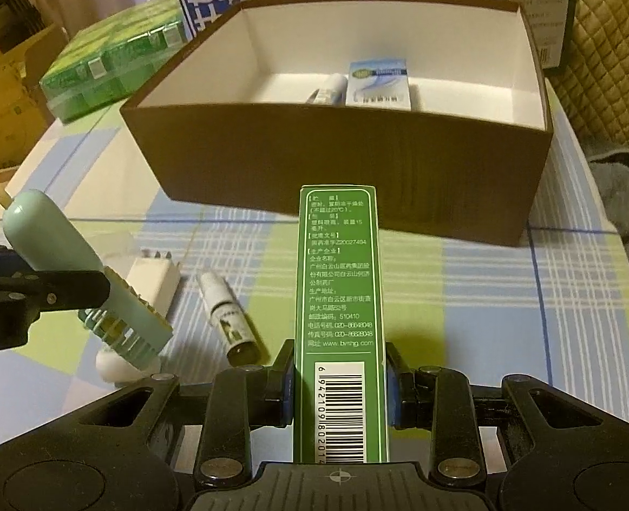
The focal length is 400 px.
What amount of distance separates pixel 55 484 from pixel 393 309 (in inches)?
10.23

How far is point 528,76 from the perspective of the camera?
0.299m

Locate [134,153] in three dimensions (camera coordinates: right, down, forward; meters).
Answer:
(-0.233, -0.130, 0.474)

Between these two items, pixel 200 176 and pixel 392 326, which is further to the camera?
pixel 200 176

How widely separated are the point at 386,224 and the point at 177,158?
0.192m

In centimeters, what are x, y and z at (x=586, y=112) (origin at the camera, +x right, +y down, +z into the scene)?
(47.2, -25.2, 56.1)

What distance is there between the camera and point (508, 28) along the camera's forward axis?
0.352 m

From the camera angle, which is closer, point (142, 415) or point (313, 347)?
point (142, 415)

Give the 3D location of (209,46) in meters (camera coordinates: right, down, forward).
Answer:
(-0.122, -0.234, 0.403)

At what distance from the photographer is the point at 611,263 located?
0.266m

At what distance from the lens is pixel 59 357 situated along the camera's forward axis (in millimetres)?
310

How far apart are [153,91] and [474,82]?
35.8 cm

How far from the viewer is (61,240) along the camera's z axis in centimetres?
16.6

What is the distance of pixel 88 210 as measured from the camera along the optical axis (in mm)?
425

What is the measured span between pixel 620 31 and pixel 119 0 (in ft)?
5.722

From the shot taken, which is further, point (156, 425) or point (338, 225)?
point (338, 225)

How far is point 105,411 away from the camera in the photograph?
0.238ft

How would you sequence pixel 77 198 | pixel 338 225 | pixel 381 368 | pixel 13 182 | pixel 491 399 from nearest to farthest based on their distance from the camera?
pixel 491 399 → pixel 381 368 → pixel 338 225 → pixel 77 198 → pixel 13 182

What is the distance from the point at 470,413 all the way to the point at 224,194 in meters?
0.326

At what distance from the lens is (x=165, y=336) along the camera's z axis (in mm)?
226

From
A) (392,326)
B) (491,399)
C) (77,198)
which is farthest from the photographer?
(77,198)

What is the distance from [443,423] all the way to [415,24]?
445 mm

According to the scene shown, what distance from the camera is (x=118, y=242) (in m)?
0.384
